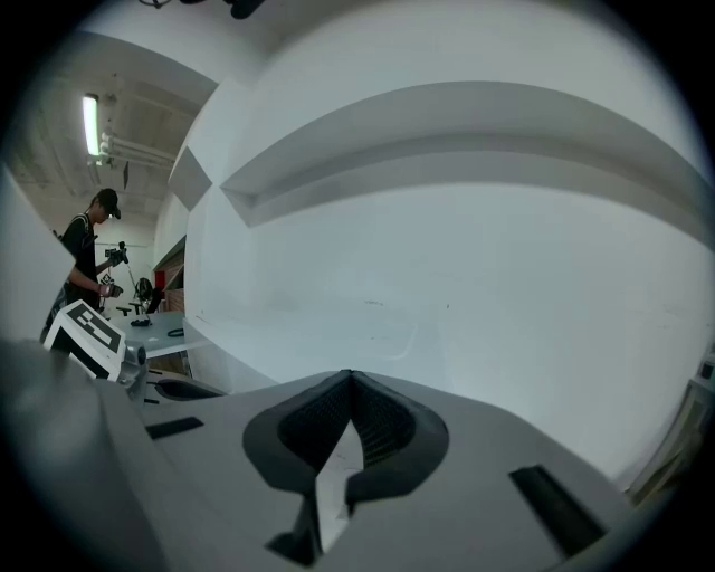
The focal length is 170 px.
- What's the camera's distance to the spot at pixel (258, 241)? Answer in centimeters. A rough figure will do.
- 63 centimeters
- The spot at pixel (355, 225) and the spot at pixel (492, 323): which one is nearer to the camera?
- the spot at pixel (492, 323)
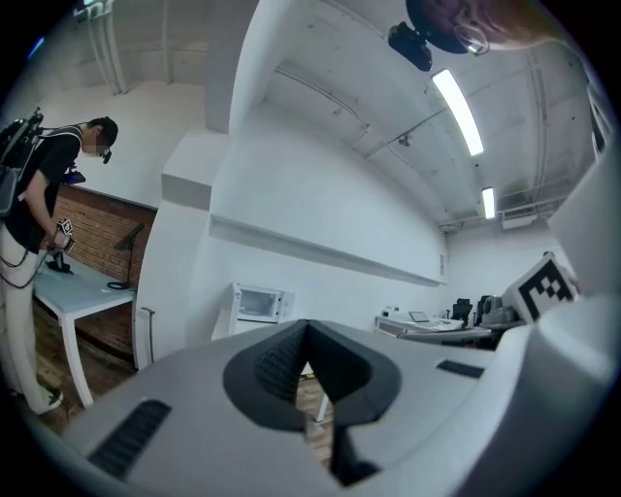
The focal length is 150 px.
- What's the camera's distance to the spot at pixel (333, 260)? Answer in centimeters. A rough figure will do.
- 169 centimeters
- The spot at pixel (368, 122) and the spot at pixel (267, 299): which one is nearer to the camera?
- the spot at pixel (267, 299)
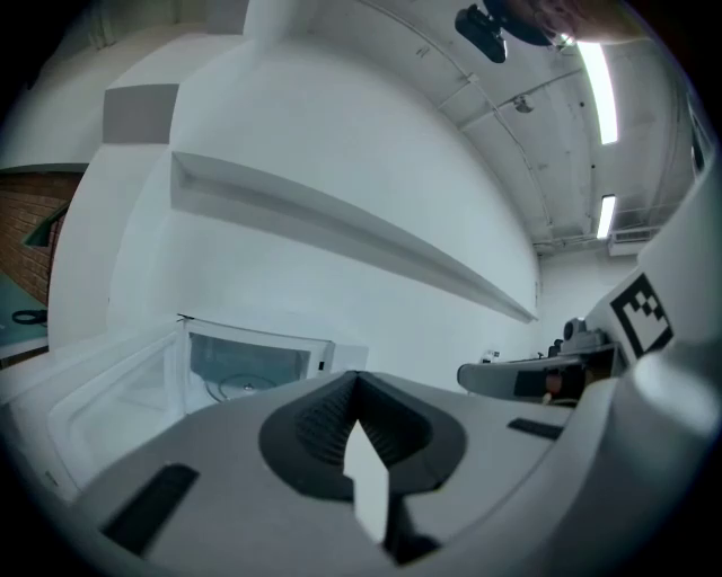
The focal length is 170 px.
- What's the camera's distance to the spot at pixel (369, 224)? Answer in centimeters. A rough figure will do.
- 75 centimeters
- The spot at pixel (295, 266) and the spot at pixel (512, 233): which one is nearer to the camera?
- the spot at pixel (295, 266)
